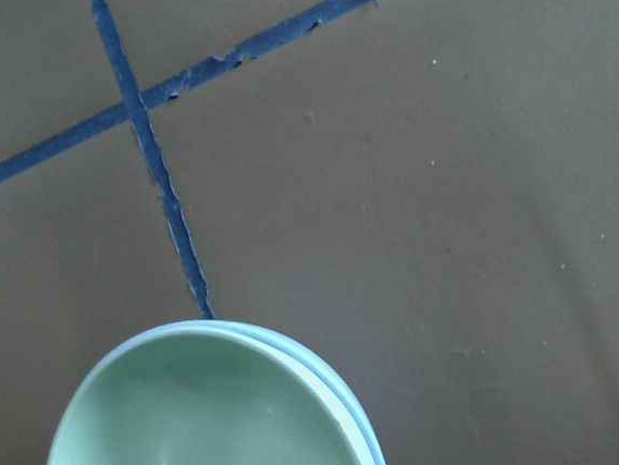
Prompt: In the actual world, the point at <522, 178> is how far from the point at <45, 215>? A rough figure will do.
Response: approximately 24 centimetres

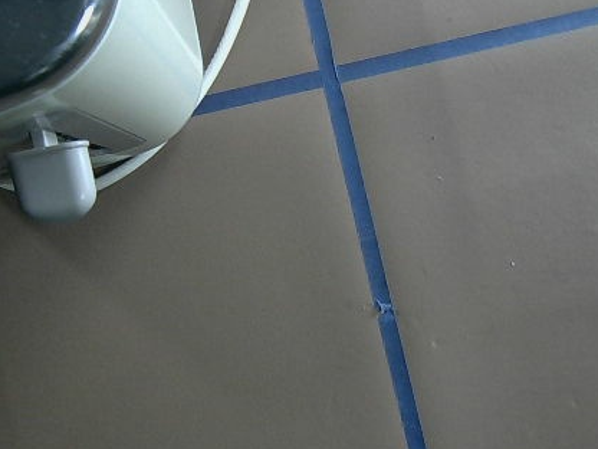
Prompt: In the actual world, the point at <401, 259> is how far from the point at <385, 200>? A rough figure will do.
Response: approximately 3 centimetres

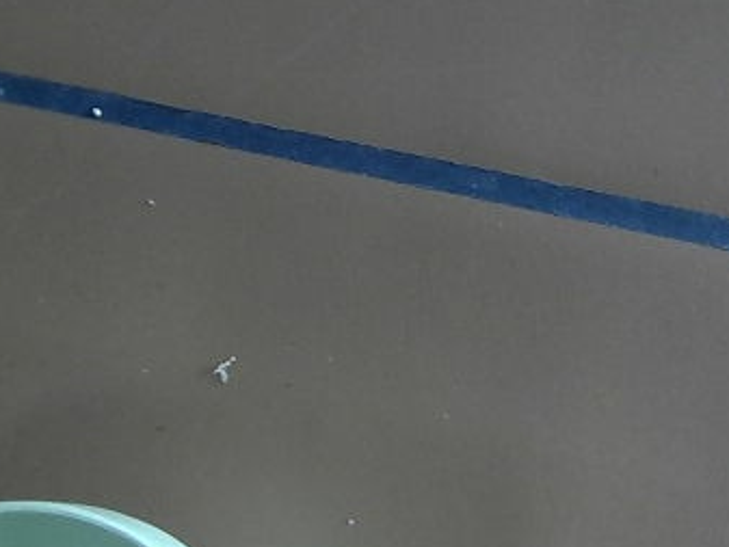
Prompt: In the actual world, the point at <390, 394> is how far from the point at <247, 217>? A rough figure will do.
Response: approximately 8 centimetres

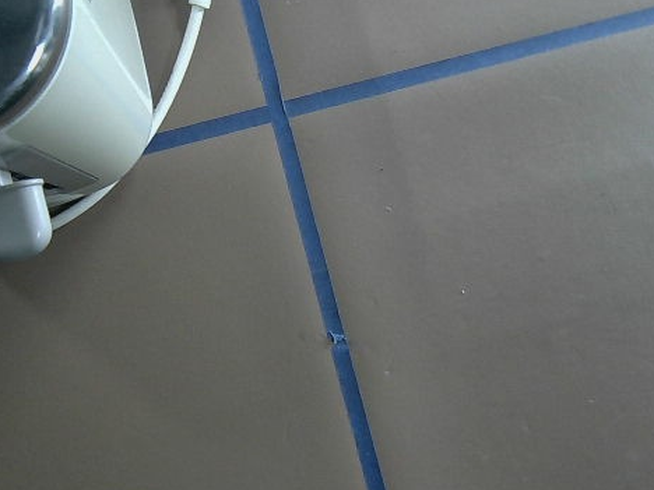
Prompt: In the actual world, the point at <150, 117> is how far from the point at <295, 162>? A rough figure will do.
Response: approximately 8 centimetres

